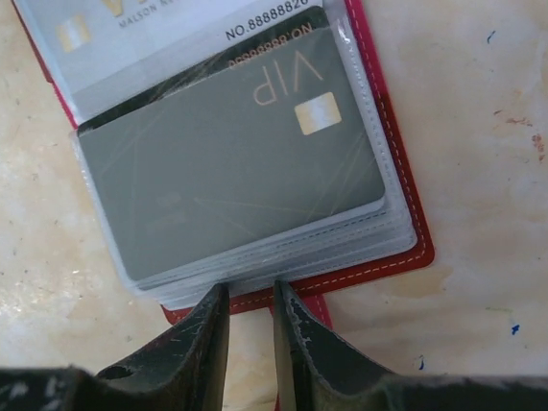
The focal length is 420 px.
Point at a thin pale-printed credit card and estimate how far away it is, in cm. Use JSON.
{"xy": [232, 160], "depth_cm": 12.2}
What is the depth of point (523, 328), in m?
0.14
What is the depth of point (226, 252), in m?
0.13
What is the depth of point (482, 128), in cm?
12.4
